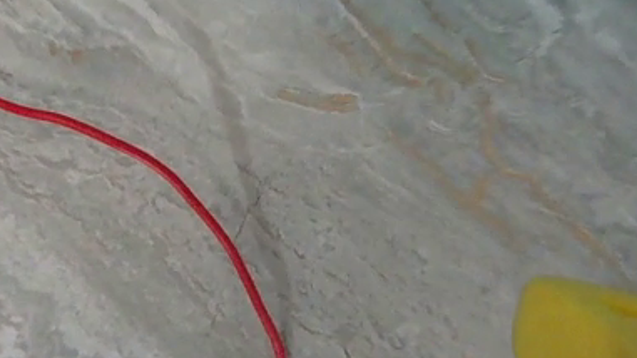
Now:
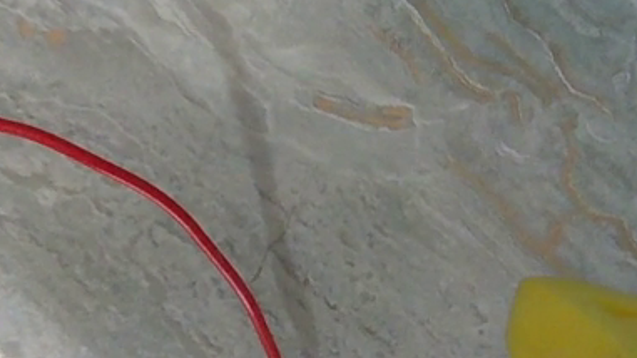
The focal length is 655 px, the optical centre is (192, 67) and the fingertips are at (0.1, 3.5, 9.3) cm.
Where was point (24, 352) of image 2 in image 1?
[57, 300]
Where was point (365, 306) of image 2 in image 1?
[327, 255]
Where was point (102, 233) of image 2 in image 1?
[117, 203]
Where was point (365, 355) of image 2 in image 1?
[328, 294]
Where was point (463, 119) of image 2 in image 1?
[398, 102]
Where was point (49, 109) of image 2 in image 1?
[73, 109]
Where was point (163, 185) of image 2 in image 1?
[165, 162]
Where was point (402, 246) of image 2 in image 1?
[354, 205]
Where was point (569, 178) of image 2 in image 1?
[487, 144]
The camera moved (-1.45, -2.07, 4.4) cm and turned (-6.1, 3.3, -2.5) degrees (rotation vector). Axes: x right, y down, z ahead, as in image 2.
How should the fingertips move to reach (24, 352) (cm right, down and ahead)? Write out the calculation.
In image 1: (57, 300)
Lens distortion: small
Without the rotation = (57, 300) rotated by (6.1, -3.3, 2.5) degrees = (14, 220)
Shift in y = 220 - 352 = -132 px
Pixels from centre = 220 - 67 = 153 px
Depth = (focal length * move down - pixels from centre * move ahead) / shift = (655 * (-2.07) - 153 * 4.4) / (-132) = (-1355.85 - 673.2) / (-132) = -2029.05 / (-132) = 15.4 cm
Right of the camera = (x - centre x) * depth / focal length = (24 - 192) * 15.4 / 655 = -3.9 cm
Down from the camera = (y - centre y) * depth / focal length = (352 - 67) * 15.4 / 655 = 6.7 cm
Offset = (right, down, depth) - fingertips = (-3.9, 6.7, 15.4) - (0.1, 3.5, 9.3) = (-4.0, 3.2, 6.1) cm
If I closed now, would that point be between the fingertips? no
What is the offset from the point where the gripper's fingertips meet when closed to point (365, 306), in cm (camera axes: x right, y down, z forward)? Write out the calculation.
In image 1: (327, 255)
Lens distortion: small
Without the rotation = (327, 255) rotated by (6.1, -3.3, 2.5) degrees = (279, 185)
Shift in y = 185 - 306 = -121 px
Pixels from centre = 185 - 67 = 118 px
Depth = (focal length * move down - pixels from centre * move ahead) / shift = (655 * (-2.07) - 118 * 4.4) / (-121) = (-1355.85 - 519.2) / (-121) = -1875.05 / (-121) = 15.5 cm
Right of the camera = (x - centre x) * depth / focal length = (365 - 192) * 15.5 / 655 = 4.1 cm
Down from the camera = (y - centre y) * depth / focal length = (306 - 67) * 15.5 / 655 = 5.7 cm
Offset = (right, down, depth) - fingertips = (4.1, 5.7, 15.5) - (0.1, 3.5, 9.3) = (4.0, 2.2, 6.2) cm
If I closed now, would that point be between the fingertips? no
